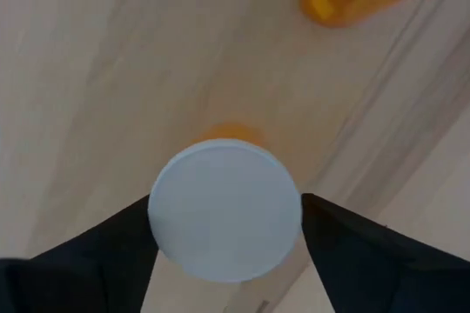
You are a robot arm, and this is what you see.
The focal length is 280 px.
For a robot that picked up the white cap near (225, 209), which way would it carry it to reach the orange bottle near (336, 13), left or right in the frame?
right
Toward the orange bottle, does the white cap near (225, 209) need to move up or down in the image?
up
